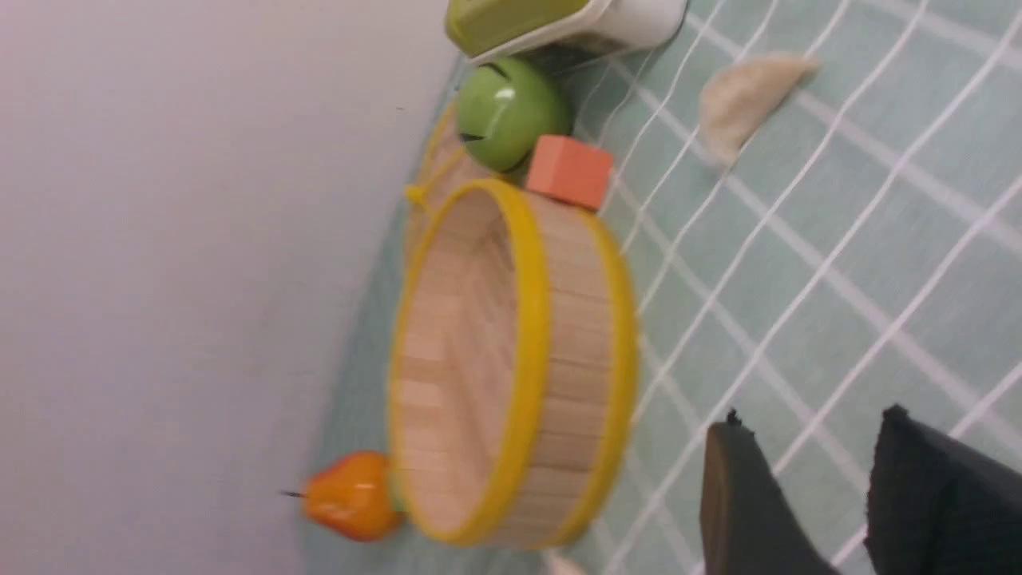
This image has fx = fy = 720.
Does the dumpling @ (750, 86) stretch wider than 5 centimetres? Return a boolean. False
